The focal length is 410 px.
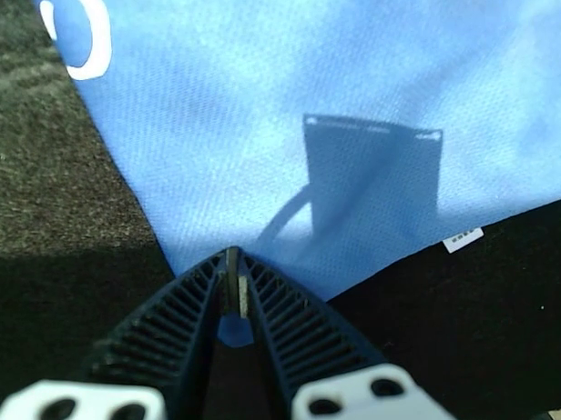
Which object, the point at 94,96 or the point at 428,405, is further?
the point at 94,96

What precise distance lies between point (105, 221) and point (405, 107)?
0.106 metres

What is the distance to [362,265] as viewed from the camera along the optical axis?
0.467 ft

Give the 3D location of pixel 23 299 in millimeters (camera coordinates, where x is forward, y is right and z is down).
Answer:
(153, -96, 33)

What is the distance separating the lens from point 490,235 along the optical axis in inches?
6.21

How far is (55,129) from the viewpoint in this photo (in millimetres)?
127

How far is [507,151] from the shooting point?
13.7 centimetres

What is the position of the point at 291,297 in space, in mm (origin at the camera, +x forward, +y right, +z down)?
(109, 3, 23)

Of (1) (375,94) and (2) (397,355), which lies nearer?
(1) (375,94)

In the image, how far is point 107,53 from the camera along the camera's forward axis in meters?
0.114

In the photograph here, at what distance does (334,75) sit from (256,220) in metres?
0.051

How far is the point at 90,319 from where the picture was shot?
0.159m

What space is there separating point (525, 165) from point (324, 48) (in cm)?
7.8

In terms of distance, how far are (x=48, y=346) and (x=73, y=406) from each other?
108mm

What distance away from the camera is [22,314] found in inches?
6.14

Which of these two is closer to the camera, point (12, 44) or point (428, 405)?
point (428, 405)

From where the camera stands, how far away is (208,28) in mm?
114

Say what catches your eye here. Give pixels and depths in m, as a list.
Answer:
- blue shirt (355, 101): 0.126 m
